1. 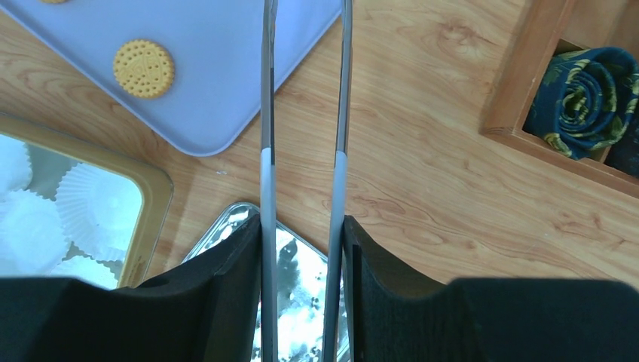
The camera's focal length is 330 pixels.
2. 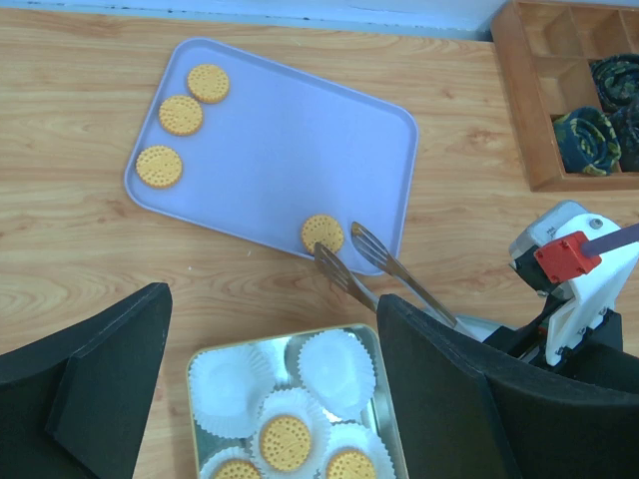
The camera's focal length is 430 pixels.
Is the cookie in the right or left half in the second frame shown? left
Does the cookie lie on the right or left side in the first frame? left
